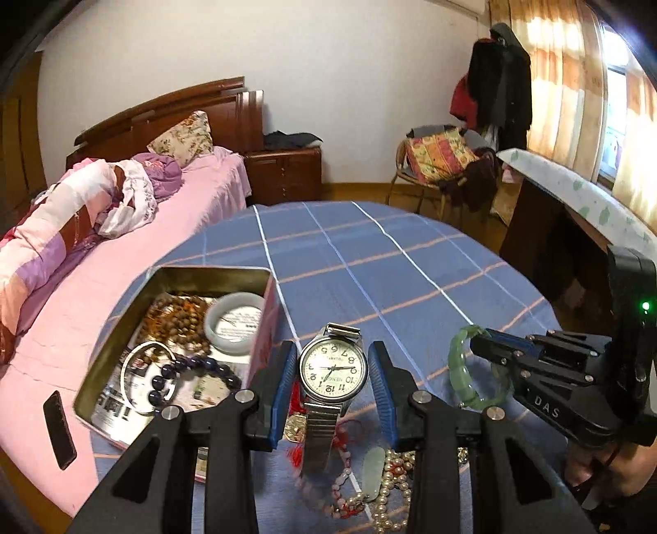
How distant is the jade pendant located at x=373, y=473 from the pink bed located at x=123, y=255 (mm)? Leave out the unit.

856

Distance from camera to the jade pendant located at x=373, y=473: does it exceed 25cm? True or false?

False

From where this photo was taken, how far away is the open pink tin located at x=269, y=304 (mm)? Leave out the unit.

224

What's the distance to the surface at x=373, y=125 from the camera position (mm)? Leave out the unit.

1835

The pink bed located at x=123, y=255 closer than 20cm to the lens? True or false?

False

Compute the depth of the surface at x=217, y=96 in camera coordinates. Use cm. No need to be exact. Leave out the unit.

134

